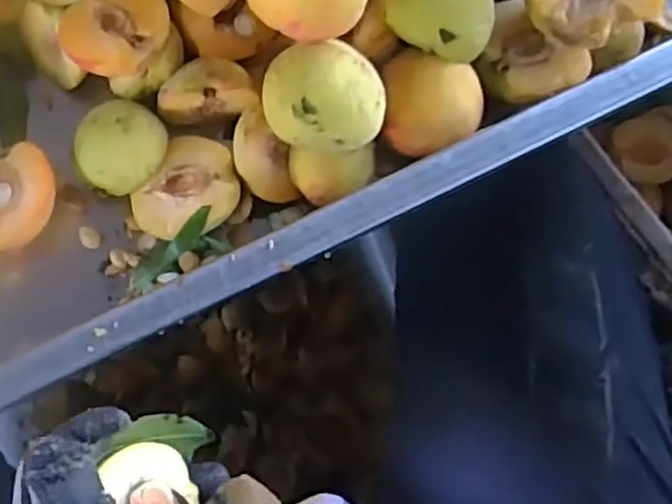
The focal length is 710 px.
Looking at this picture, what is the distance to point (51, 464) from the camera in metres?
0.27

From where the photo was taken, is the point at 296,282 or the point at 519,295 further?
the point at 296,282

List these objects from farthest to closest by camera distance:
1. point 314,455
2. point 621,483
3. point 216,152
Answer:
1. point 314,455
2. point 621,483
3. point 216,152

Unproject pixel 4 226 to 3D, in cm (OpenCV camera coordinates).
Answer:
(-19.3, -1.4, 38.5)

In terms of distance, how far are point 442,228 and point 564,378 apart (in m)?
0.12

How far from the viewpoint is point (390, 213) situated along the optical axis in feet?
1.35

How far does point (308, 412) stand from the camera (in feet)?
2.13

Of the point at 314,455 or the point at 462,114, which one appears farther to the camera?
the point at 314,455

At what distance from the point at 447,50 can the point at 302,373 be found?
33.6 cm

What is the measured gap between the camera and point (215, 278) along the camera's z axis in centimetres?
38.7

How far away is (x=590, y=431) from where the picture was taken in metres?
0.46

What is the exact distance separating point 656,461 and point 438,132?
0.23 meters

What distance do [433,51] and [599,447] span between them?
0.24 m

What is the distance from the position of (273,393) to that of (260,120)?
326 mm

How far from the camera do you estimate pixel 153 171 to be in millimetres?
412

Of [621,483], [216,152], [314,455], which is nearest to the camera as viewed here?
[216,152]

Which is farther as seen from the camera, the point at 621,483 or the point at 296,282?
the point at 296,282

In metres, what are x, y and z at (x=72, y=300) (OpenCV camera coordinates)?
(-0.166, 0.031, 0.429)

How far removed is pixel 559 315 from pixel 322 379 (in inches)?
9.61

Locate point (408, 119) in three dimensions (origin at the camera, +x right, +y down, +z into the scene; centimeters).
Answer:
(3.9, -7.8, 42.7)

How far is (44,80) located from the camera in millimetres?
441

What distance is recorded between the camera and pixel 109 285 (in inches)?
16.76

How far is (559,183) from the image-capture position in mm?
477
